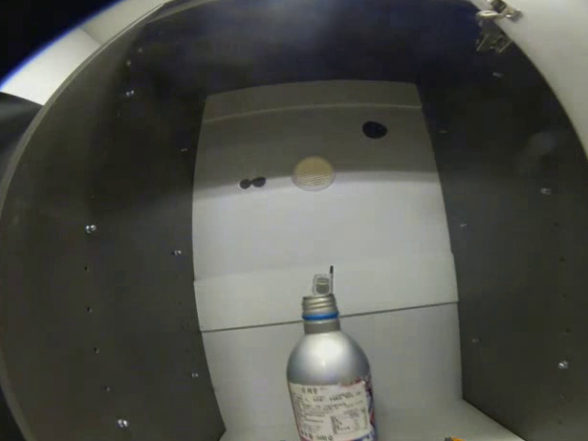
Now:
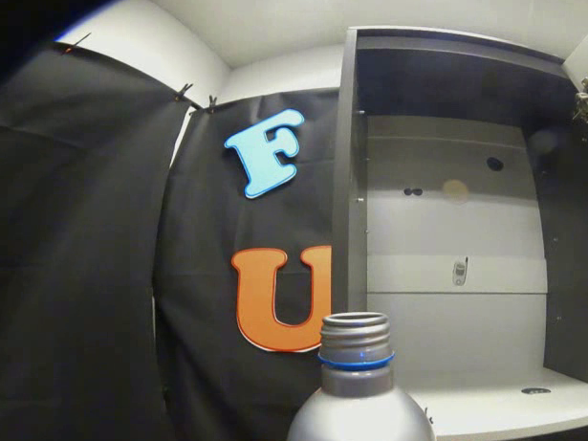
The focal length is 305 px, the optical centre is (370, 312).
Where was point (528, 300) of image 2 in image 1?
[430, 315]
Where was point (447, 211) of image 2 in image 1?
[301, 202]
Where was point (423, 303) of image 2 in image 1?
[274, 339]
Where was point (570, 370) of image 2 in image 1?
[497, 413]
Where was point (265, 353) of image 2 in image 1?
hidden
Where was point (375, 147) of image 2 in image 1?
[204, 133]
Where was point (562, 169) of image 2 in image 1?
[467, 123]
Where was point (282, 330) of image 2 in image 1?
hidden
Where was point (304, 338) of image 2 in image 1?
hidden
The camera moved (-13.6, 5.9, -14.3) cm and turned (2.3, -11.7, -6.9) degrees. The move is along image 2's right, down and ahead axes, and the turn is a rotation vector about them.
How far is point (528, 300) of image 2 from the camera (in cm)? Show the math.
In image 1: (430, 315)
Lens distortion: too large to triangulate
Estimated depth ≈ 50.9 cm
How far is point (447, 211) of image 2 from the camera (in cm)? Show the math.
In image 1: (301, 202)
Lens distortion: too large to triangulate
Estimated depth ≈ 52.3 cm
